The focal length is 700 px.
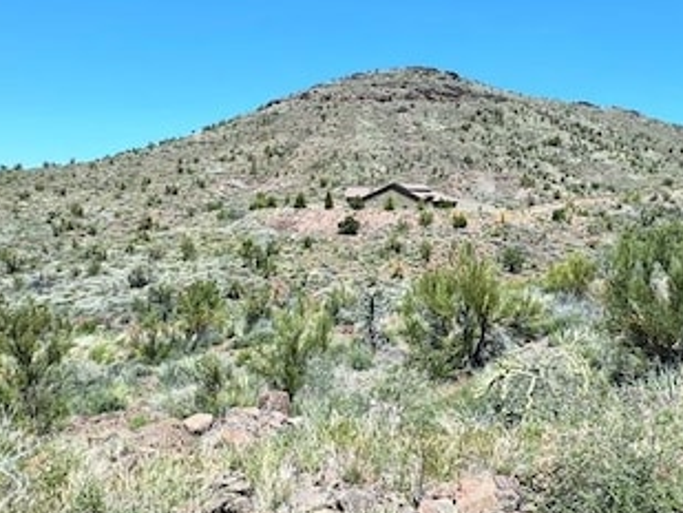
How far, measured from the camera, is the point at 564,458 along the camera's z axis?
422cm

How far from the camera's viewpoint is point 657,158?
50176 mm

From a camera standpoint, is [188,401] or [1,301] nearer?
[188,401]

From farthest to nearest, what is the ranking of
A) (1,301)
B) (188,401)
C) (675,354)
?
1. (1,301)
2. (188,401)
3. (675,354)

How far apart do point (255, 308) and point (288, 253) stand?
8.01m

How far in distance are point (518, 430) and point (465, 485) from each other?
129cm

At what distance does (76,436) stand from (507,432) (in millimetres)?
4214

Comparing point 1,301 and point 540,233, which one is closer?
point 1,301

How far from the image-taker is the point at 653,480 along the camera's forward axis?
3.86 m

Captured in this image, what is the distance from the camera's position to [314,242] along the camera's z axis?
24823 millimetres

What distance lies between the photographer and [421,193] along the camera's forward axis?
33.6 m

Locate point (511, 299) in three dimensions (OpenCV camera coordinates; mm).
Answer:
(2647, 663, 10544)

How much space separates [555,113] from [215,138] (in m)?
29.9

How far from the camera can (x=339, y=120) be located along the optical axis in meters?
53.3

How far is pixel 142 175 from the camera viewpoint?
4297 cm

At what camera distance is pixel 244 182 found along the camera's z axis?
40428mm

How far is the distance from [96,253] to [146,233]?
3.98 m

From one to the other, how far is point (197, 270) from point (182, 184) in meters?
19.8

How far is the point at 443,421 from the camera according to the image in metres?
6.13

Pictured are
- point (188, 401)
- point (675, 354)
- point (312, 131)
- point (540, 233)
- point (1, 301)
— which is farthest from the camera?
point (312, 131)

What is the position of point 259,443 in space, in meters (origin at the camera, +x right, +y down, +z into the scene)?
(-0.59, 1.42, 5.64)

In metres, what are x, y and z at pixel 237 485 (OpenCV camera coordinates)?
(-0.62, 1.44, 4.71)
